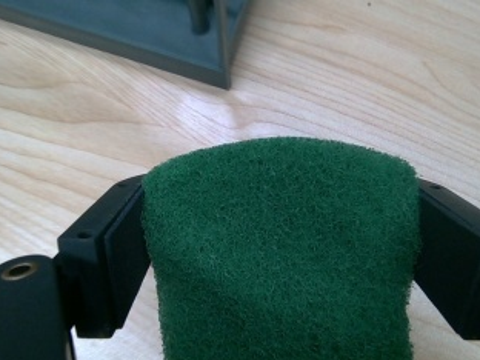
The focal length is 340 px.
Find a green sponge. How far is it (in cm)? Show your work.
Location: (280, 216)
Opposite edges: (150, 253), (416, 253)
Span in the image = 416 - 150 = 266 px
Physical span ~ 6.6 cm
Depth = focal length * physical span / span in the image = 340 * 6.6 / 266 = 8.4 cm
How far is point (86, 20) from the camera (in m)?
0.169
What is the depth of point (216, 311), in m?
0.078
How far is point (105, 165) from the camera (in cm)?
15.9
